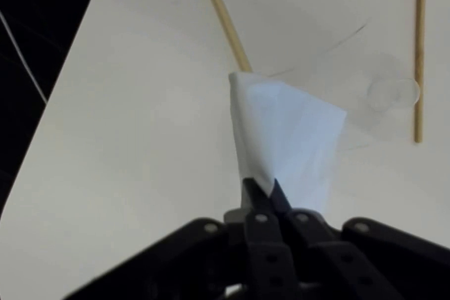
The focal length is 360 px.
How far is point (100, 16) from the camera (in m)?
0.29
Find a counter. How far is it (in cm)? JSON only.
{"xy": [120, 156], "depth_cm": 30.8}
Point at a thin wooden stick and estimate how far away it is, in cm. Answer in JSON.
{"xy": [226, 25], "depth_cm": 28.8}
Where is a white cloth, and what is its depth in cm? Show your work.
Position in the image: (299, 137)
Opposite edges: (233, 130), (334, 155)
Apparent size = sqrt((334 - 233)^2 + (155 - 130)^2) = 104 px
True size ≈ 5.1 cm
Distance = focal length * true size / apparent size = 360 * 5.1 / 104 = 17.7 cm
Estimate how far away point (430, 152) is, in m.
0.29
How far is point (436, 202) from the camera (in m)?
0.30
